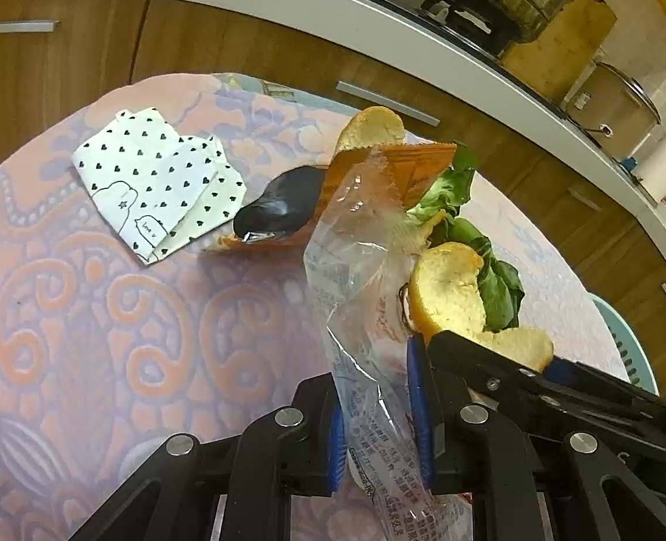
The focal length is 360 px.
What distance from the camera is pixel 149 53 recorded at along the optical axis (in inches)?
11.44

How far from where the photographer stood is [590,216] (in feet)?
2.153

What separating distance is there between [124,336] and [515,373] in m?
0.154

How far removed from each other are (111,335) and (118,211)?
65mm

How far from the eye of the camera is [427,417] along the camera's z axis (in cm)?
7.7

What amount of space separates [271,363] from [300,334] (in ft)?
0.073

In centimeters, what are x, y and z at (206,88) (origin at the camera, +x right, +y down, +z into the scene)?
(-10.2, -13.8, 23.9)

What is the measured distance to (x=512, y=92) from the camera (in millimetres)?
384

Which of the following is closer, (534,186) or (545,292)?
(545,292)

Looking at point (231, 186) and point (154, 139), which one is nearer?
point (154, 139)

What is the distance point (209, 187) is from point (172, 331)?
89 millimetres

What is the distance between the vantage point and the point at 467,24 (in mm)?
550

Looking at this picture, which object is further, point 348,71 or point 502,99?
point 502,99

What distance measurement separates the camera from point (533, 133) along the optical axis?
0.442 meters

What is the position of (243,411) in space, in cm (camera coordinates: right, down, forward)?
(-3.8, 5.7, 13.6)

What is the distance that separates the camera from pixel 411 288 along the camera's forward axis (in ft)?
0.535

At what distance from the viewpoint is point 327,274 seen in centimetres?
10.1

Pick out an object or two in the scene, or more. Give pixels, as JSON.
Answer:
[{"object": "bench", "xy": [64, 340]}]
